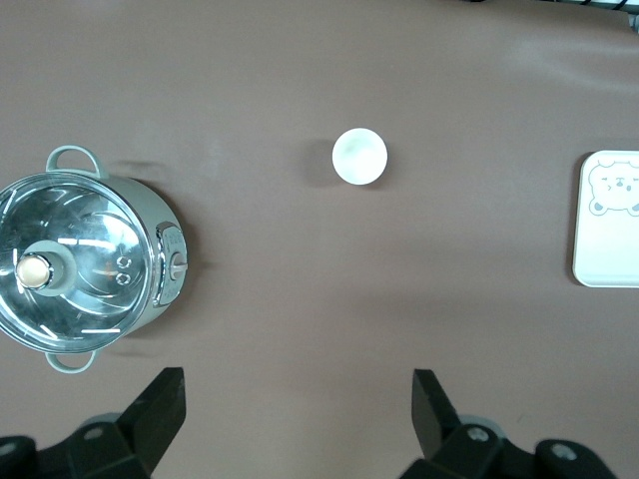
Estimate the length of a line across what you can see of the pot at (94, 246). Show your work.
Real size: about 24.4 cm
Opposite edges: (17, 181), (133, 330)
Size in pixels = sqrt((133 - 17)^2 + (330 - 181)^2) = 189 px
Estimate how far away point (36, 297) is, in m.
0.516
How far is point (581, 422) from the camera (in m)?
0.663
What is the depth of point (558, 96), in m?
0.612
